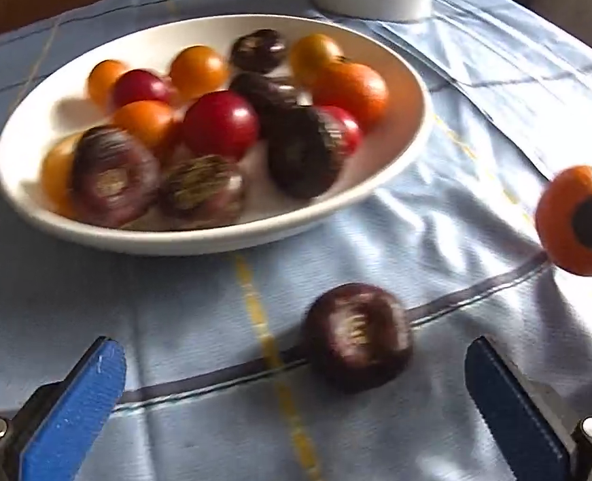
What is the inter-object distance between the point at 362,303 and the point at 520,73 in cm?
32.1

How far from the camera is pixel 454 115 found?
0.899 feet

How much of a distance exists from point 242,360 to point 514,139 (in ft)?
0.76

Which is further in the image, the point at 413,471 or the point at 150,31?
the point at 150,31

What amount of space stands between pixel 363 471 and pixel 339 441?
0.047 ft

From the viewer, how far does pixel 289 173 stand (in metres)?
0.19

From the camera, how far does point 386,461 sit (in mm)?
129

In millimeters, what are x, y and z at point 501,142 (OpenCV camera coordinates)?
(140, -65, 254)

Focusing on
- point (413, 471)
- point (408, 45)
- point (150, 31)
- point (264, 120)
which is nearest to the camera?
point (413, 471)

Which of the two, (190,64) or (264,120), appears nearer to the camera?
(264,120)

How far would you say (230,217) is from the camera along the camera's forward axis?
6.83 inches

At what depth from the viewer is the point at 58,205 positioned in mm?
173

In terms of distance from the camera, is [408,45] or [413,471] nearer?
[413,471]

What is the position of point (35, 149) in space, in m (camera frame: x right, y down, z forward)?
(-0.159, -0.054, 0.215)

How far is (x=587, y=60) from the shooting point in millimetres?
352

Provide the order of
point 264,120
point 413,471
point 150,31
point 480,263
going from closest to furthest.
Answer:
point 413,471 → point 480,263 → point 264,120 → point 150,31

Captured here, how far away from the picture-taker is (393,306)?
0.15m

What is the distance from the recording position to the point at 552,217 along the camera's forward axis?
0.457 ft

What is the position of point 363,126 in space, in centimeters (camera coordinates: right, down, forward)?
(3.7, -6.3, 22.5)

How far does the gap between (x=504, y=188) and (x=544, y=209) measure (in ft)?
0.28

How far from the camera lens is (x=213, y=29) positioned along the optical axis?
1.023ft

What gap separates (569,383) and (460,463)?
6.1cm

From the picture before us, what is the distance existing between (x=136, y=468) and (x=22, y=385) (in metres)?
0.06
